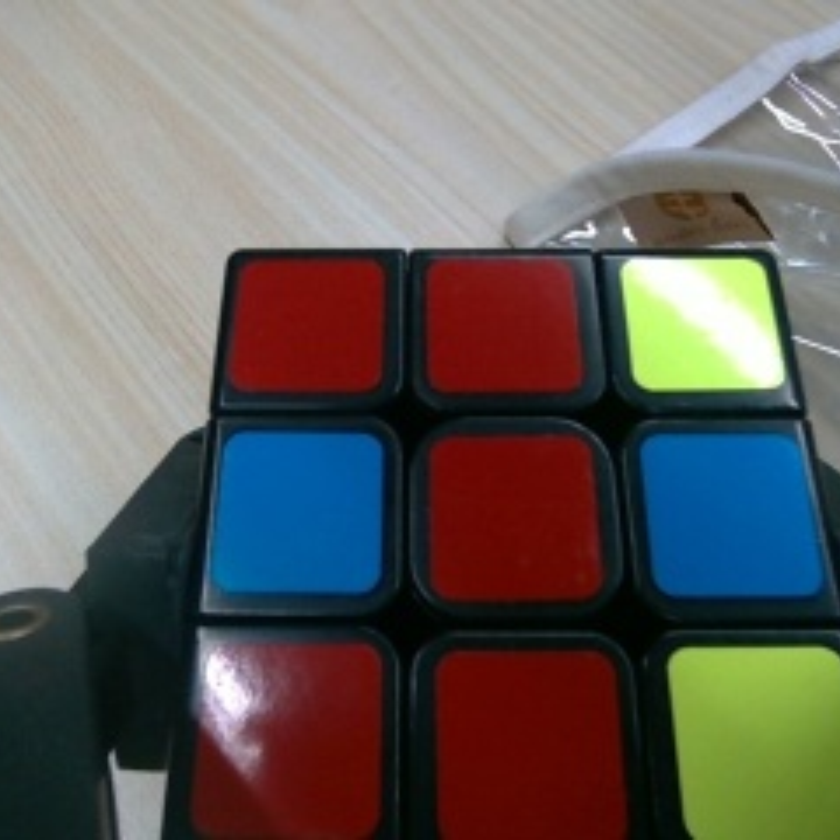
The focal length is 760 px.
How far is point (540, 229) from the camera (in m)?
0.184
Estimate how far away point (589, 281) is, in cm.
8.2
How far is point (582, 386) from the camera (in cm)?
7.7
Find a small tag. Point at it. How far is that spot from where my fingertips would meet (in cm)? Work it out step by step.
Where the fingertips would meet: pixel (475, 464), depth ≈ 11.2 cm
Small tag: pixel (677, 218), depth ≈ 17.0 cm
Ahead = object depth − fingertip depth = 17.0 − 11.2 = 5.8 cm
Right of the fingertips ≈ 5.0 cm
Down from the fingertips ≈ -5.2 cm
Total distance = √(ahead² + right² + down²) = √(5.8² + 5.0² + (-5.2)²) = 9.3 cm
